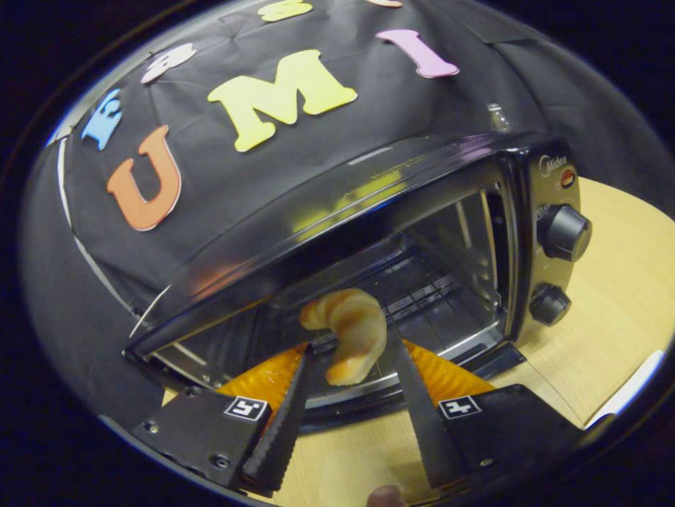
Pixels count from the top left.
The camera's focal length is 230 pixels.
Q: which of the surface at column 241, row 415 and the surface at column 187, row 194 does the camera see from farther away
A: the surface at column 187, row 194
Q: Checking: how far is the surface at column 274, row 166 from my camera right now?
A: approximately 51.6 cm
Q: What's the camera depth reading for the surface at column 233, row 149?
A: approximately 48.5 cm
